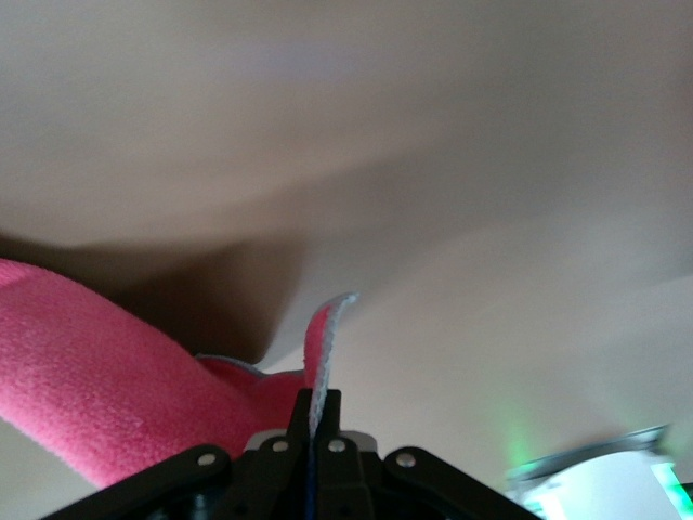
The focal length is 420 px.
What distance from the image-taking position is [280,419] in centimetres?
17.6

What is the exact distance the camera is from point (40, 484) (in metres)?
0.34

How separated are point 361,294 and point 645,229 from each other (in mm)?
194

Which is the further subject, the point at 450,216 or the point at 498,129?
the point at 450,216

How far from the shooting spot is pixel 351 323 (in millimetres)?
284

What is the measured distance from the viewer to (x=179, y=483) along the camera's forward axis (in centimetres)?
10.0

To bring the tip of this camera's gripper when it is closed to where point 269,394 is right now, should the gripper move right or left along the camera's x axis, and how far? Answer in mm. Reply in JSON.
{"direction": "left", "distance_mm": 26}

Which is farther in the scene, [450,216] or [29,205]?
[450,216]

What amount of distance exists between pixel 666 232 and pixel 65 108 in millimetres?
352

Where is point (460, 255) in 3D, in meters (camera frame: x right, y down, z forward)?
(0.069, -0.004, 0.261)

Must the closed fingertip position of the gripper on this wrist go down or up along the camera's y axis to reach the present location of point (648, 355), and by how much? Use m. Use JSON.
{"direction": "down", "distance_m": 0.027}

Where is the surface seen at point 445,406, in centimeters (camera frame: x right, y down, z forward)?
(8.7, 13.1, 37.7)

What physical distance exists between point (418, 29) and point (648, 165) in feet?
0.54

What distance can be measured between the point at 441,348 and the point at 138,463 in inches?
8.79

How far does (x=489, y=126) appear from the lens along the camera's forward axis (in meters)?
0.21

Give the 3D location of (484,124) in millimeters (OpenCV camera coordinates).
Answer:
(67, -69, 208)

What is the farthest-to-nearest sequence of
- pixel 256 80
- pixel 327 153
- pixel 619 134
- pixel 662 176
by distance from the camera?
pixel 662 176, pixel 619 134, pixel 327 153, pixel 256 80

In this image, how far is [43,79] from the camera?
0.16 metres

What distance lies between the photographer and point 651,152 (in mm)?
237

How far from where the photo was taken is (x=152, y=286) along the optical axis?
236 mm

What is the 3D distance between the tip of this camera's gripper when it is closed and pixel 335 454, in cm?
5.1

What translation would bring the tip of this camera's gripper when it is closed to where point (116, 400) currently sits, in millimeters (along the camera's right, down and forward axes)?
(-82, -4, 2)

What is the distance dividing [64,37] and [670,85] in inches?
10.89

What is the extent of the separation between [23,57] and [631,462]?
2.160 ft

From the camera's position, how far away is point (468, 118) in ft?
0.67

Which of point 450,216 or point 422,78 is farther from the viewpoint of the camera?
point 450,216

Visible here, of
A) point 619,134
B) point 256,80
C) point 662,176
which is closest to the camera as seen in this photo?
point 256,80
